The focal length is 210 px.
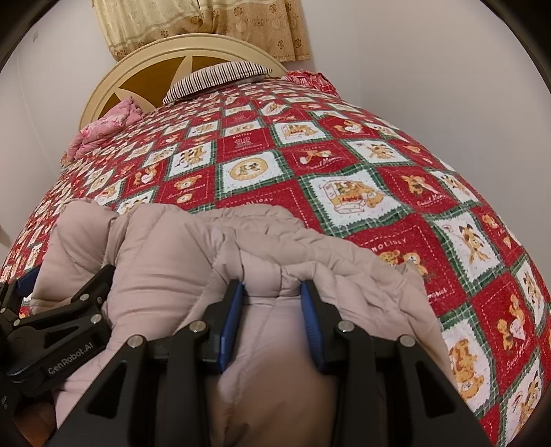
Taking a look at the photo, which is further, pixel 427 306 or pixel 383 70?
pixel 383 70

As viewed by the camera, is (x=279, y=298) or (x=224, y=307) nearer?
(x=224, y=307)

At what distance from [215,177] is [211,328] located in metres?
0.22

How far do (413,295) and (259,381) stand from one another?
91 mm

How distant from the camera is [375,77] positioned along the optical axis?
1.06m

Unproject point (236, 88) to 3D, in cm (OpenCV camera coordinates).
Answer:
(-16.9, -74.9, 87.2)

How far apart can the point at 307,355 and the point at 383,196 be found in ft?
0.51

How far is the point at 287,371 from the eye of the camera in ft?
0.23

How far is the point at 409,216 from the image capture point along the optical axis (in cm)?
15.2

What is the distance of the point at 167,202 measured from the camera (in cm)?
24.5

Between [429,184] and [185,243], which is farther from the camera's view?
[429,184]

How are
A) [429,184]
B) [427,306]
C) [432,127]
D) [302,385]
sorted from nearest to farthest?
[302,385] → [427,306] → [429,184] → [432,127]

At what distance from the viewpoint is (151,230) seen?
11.2 cm

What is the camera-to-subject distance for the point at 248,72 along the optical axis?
871 millimetres

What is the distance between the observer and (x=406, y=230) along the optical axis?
15.0cm

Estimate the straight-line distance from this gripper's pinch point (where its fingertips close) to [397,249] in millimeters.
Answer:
102

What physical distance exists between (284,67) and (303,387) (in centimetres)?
164.9

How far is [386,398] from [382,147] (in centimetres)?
31.0

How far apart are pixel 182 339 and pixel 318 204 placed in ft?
0.53

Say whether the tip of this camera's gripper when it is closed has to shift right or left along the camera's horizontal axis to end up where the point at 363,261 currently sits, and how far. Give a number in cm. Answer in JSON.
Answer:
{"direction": "right", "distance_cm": 5.5}

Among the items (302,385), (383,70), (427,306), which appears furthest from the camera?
(383,70)

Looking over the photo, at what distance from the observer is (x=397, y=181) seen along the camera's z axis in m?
0.19

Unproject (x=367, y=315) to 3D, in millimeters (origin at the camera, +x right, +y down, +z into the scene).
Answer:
(48, 40, 91)

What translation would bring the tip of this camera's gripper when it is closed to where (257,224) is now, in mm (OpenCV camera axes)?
(-9, -44, 14)

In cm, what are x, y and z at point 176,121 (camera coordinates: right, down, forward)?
(-31.2, -37.9, 57.7)

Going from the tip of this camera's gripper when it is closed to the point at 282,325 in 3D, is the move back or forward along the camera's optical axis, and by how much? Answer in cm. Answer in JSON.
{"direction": "back", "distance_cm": 3.5}

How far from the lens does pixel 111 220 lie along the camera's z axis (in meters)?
0.12
